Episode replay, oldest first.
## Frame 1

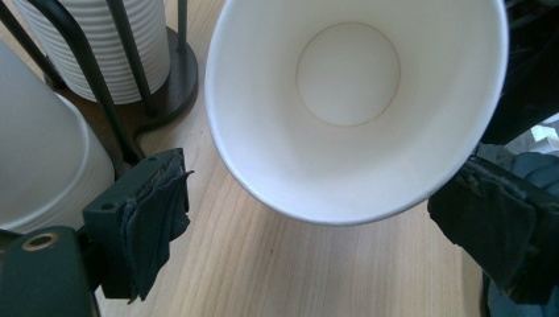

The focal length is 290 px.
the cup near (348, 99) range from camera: 0.11 metres
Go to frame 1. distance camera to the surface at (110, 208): 0.06 metres
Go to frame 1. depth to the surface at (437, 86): 0.08 metres
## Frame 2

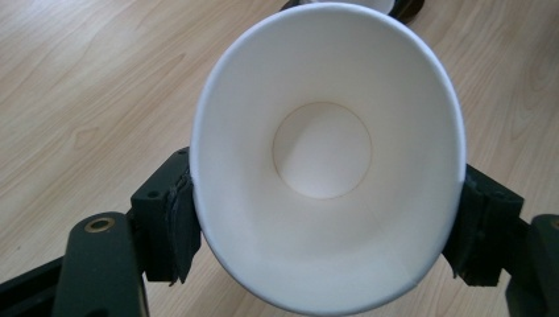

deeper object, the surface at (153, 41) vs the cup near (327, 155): the surface at (153, 41)
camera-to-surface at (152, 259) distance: 0.07 metres
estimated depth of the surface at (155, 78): 0.23 metres
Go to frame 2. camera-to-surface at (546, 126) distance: 0.29 metres
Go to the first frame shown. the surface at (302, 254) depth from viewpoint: 0.21 metres
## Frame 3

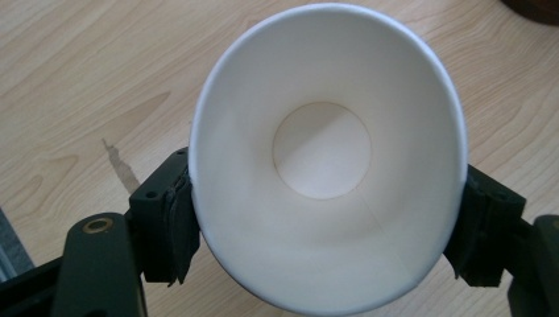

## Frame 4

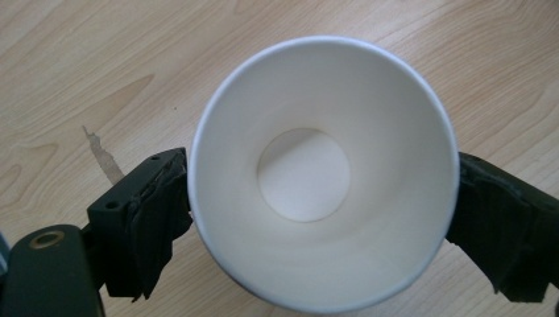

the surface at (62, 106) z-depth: 0.18 metres
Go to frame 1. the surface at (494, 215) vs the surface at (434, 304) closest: the surface at (494, 215)
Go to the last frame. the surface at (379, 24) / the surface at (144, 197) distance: 0.17 metres
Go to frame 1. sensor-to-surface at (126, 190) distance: 0.07 metres
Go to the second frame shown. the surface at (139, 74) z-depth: 0.23 metres
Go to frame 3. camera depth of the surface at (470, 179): 0.08 metres
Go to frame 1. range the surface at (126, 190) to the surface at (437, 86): 0.09 metres
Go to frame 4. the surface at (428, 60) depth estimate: 0.17 metres
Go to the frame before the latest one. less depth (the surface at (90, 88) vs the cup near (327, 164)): the cup near (327, 164)
